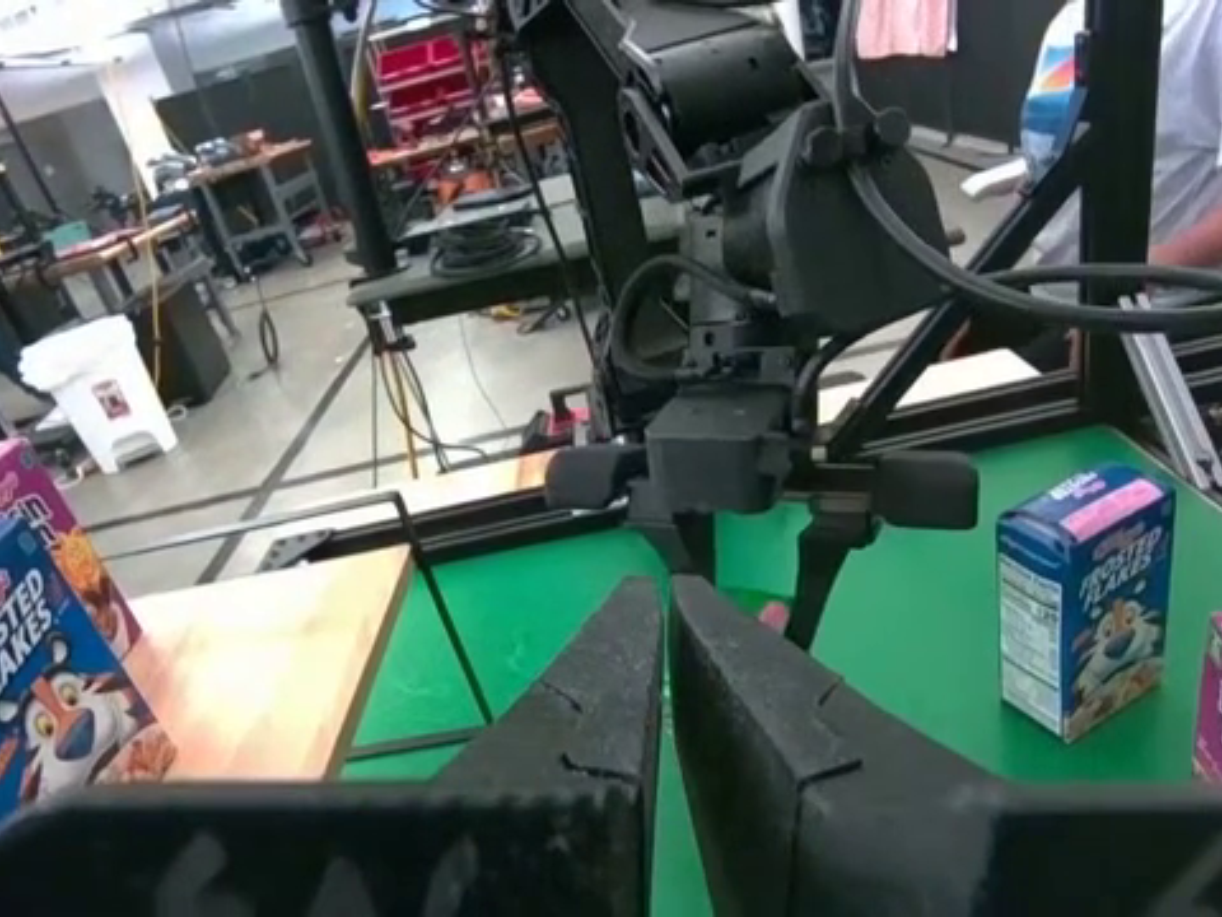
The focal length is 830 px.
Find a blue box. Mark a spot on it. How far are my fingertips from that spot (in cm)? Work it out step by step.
Where the fingertips would meet: pixel (664, 610), depth ≈ 11.0 cm
Blue box: pixel (1085, 538), depth ≈ 36.8 cm
Forward = object depth − fingertip depth = 36.8 − 11.0 = 25.8 cm
Right of the fingertips ≈ 21.4 cm
Down from the fingertips ≈ 1.4 cm
Distance = √(forward² + right² + down²) = √(25.8² + 21.4² + 1.4²) = 33.5 cm
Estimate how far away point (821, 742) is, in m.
0.063
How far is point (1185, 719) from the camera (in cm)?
41.2
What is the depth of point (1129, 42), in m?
0.533
